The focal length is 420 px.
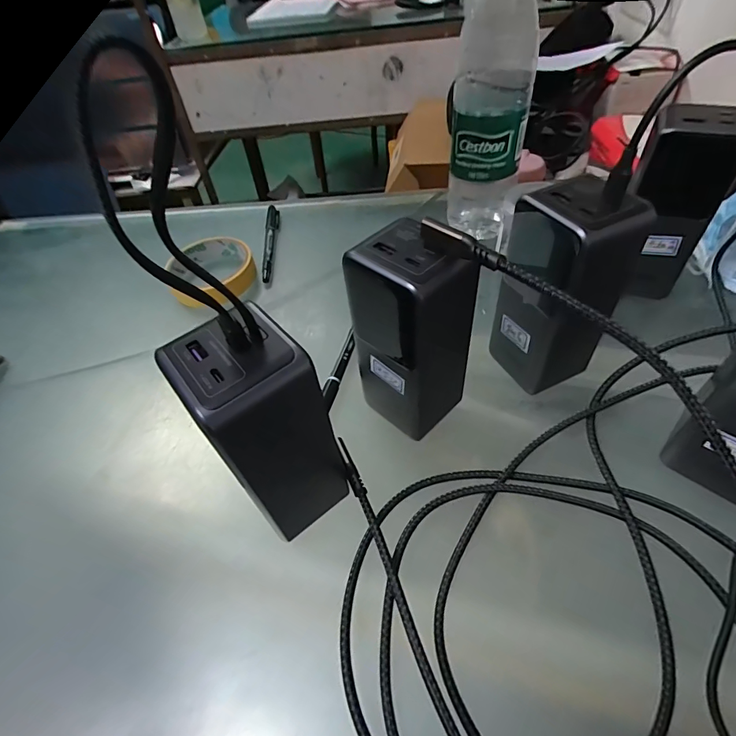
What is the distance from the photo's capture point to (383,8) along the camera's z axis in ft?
3.46

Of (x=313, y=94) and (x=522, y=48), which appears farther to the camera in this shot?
(x=313, y=94)

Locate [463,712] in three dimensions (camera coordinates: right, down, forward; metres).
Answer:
(0.042, 0.152, 0.183)

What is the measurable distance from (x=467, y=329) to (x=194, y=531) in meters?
0.39

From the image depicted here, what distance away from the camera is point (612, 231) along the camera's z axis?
7.94 inches

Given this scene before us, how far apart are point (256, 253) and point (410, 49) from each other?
2.894ft

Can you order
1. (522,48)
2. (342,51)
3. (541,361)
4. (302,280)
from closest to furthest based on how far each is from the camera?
1. (541,361)
2. (522,48)
3. (302,280)
4. (342,51)

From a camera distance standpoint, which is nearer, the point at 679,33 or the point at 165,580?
the point at 165,580

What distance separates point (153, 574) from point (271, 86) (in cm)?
106.7

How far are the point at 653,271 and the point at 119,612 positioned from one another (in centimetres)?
60.6

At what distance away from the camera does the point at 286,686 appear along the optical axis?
0.48 meters

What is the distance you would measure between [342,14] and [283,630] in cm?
135.4

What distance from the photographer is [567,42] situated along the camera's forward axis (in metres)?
0.85

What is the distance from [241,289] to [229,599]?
1.180ft

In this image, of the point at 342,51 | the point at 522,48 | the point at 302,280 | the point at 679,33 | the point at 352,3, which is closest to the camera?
the point at 522,48

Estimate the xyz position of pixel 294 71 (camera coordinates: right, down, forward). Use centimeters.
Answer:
(-17.4, -70.1, 98.3)

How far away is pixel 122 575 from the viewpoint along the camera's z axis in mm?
432

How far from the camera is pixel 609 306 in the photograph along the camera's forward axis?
25.5cm

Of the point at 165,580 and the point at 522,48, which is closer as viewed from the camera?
the point at 522,48

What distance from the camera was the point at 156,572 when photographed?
0.45 metres

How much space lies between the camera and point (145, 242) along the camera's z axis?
0.43 m

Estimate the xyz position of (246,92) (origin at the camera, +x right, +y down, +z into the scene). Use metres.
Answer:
(-0.291, -0.663, 1.002)

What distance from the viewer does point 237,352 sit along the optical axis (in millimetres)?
162
